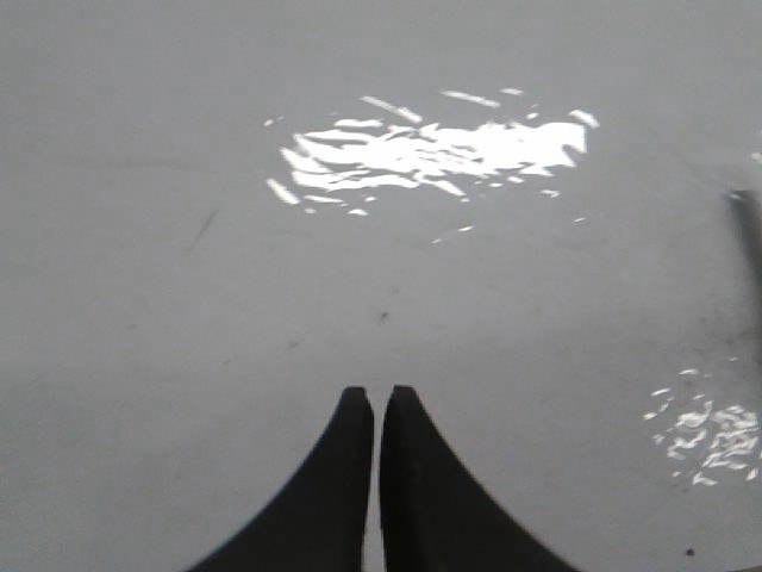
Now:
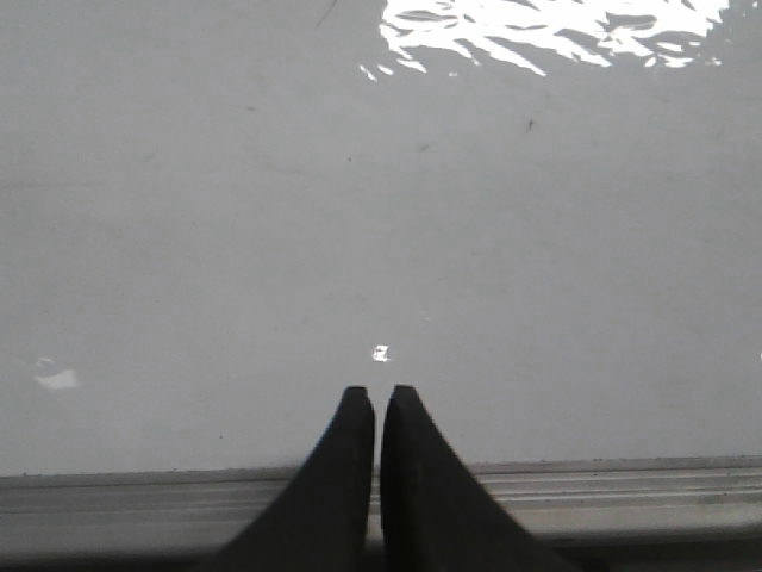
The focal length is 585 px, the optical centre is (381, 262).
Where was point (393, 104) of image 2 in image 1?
[258, 314]
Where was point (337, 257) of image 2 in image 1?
[211, 467]
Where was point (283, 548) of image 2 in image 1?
on the gripper
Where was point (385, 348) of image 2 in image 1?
hidden
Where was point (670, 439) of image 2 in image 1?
out of view
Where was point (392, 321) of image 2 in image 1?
hidden
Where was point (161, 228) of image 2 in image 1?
[34, 459]
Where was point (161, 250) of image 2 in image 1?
[33, 482]
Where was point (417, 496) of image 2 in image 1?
on the gripper
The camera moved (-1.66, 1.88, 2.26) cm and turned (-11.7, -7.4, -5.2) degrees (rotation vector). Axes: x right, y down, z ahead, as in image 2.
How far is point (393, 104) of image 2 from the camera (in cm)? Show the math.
Same point in image 1: (258, 314)
Lens distortion: small
With the camera's turn undone = (258, 314) rotated by (11.7, 7.4, 5.2) degrees = (336, 186)
Parallax in y = 186 − 104 = 82 px
Pixels from centre = 186 − 262 = -76 px
Depth = (focal length × move down − pixels from centre × move ahead) ÷ parallax = (585 × 1.88 − (-76) × 2.26) ÷ 82 = (1099.8 − (-171.76)) ÷ 82 = 1271.56 ÷ 82 = 15.5 cm
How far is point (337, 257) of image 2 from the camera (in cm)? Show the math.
Same point in image 1: (211, 467)
Lens distortion: small
With the camera's turn undone = (211, 467) rotated by (11.7, 7.4, 5.2) degrees = (285, 325)
Parallax in y = 325 − 257 = 68 px
Pixels from centre = 325 − 262 = 63 px
Depth = (focal length × move down − pixels from centre × move ahead) ÷ parallax = (585 × 1.88 − 63 × 2.26) ÷ 68 = (1099.8 − 142.38) ÷ 68 = 957.42 ÷ 68 = 14.1 cm
